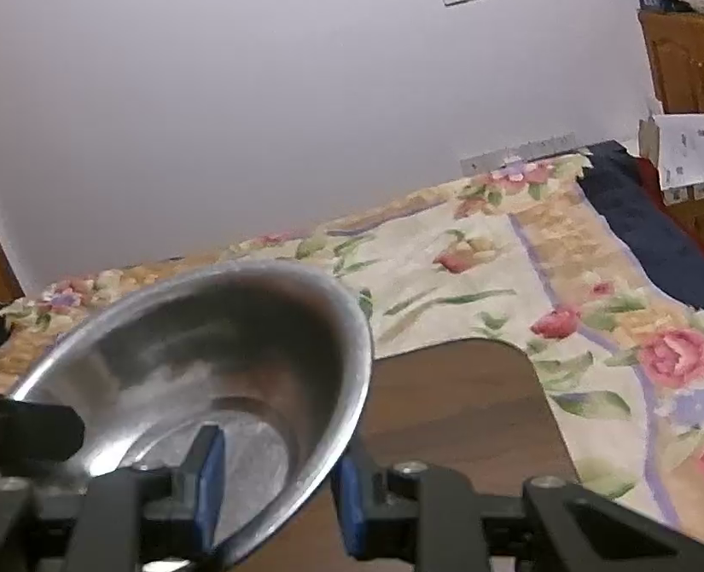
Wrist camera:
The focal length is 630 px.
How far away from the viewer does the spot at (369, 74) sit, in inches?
78.1 in
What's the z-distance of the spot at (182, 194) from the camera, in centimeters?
215.9 cm
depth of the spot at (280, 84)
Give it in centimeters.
199.8 cm
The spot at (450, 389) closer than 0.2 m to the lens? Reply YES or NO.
NO
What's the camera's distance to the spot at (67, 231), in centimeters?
222.3 cm
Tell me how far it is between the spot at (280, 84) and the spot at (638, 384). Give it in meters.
1.624 m
